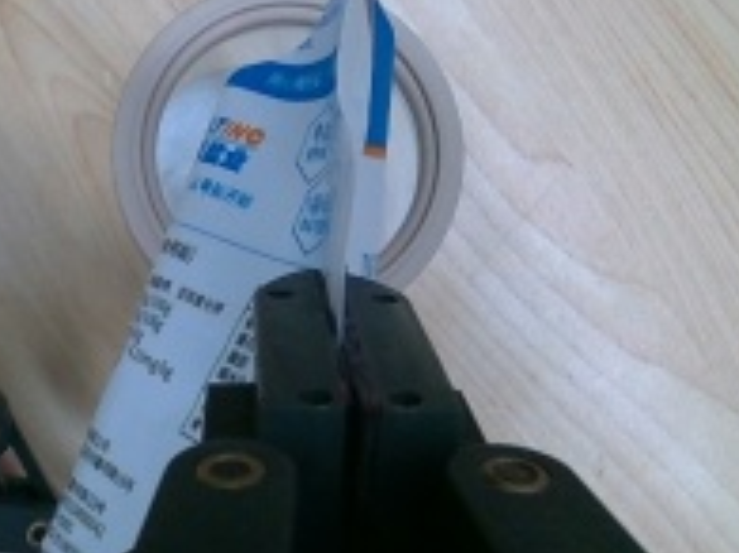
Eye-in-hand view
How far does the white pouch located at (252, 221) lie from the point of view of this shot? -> around 0.144 meters
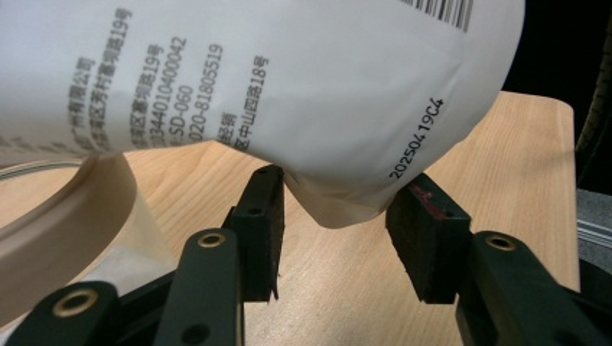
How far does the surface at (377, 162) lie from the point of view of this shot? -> around 0.071 meters
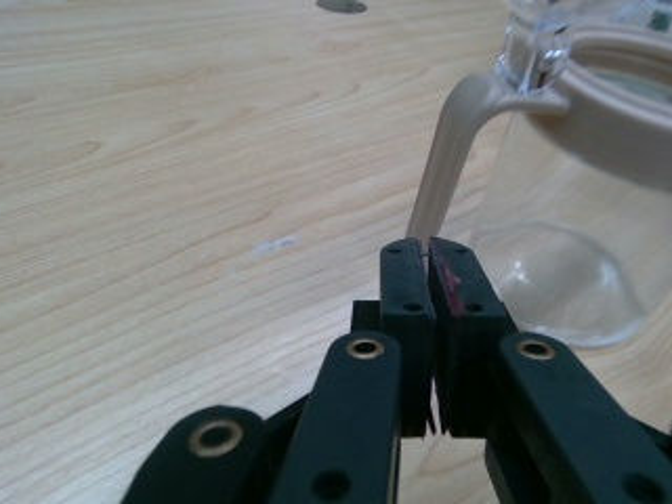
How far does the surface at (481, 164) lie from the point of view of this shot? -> around 0.255 meters
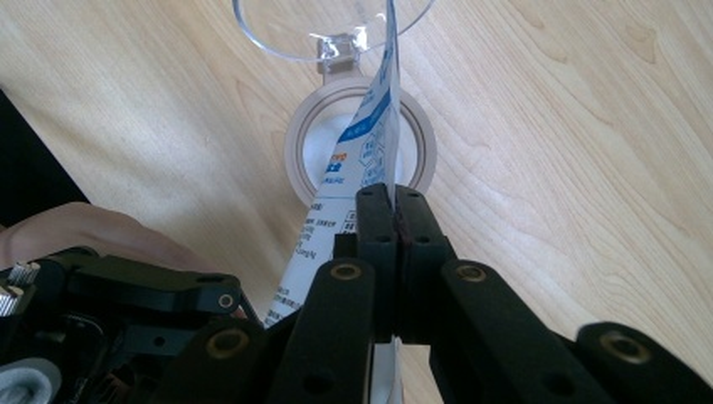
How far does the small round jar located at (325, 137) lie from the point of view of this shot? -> around 0.195 meters
